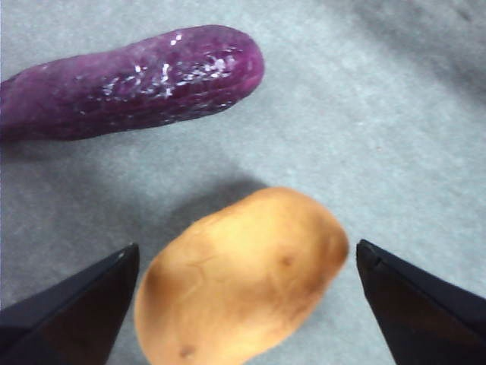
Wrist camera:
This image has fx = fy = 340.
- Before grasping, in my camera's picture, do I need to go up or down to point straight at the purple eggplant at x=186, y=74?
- Up
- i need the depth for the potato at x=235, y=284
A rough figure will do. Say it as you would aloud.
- Thirteen centimetres
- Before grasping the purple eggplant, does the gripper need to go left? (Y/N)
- Y
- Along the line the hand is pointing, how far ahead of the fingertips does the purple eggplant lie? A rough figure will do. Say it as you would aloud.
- Six centimetres
